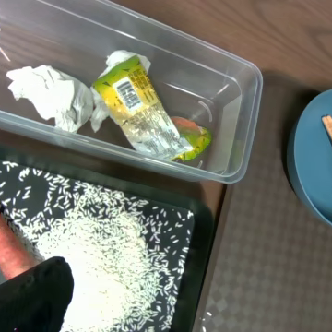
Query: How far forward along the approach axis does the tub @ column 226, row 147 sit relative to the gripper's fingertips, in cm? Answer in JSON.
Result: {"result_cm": 25.1}
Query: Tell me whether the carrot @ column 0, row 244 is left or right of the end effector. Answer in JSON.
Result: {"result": "left"}
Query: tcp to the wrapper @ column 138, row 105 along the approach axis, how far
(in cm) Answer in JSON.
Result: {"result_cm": 24.1}
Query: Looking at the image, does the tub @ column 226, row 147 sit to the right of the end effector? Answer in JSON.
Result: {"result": true}
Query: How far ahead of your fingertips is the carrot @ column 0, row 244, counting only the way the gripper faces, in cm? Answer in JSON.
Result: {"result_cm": 14.8}
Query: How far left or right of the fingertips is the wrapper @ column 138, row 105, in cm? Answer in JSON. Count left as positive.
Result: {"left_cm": 7.5}
